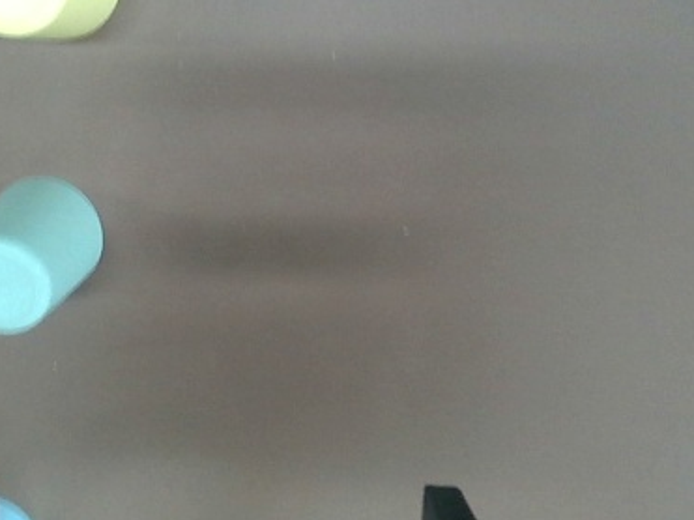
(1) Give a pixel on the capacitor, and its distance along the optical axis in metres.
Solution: No capacitor in view, so I can't say.
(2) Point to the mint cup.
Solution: [23, 255]
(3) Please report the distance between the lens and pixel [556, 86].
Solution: The depth is 0.438 metres.
